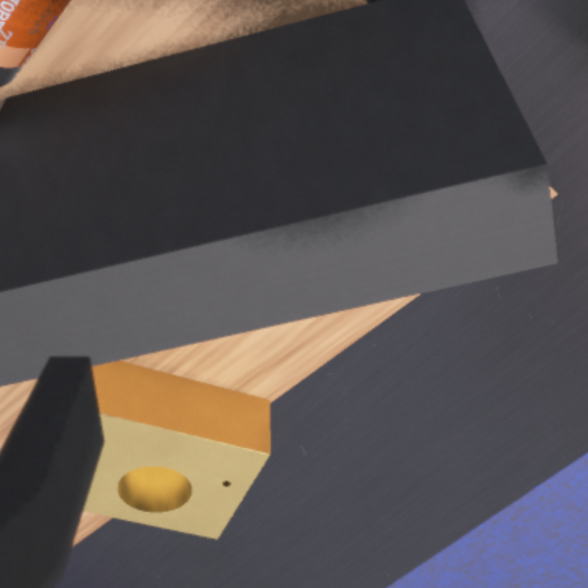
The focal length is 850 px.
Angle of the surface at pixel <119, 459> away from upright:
90°
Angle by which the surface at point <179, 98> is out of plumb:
0°
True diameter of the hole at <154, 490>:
39mm
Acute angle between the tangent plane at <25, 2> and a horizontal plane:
26°
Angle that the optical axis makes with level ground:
49°
